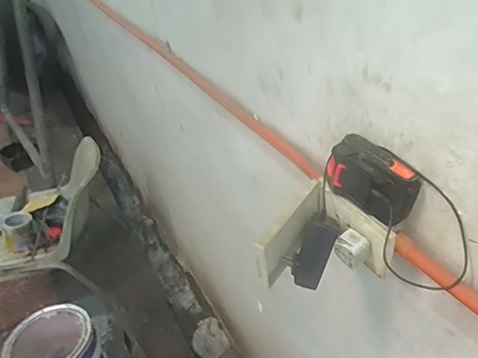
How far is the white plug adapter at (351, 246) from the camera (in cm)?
52.9
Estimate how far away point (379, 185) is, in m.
0.495
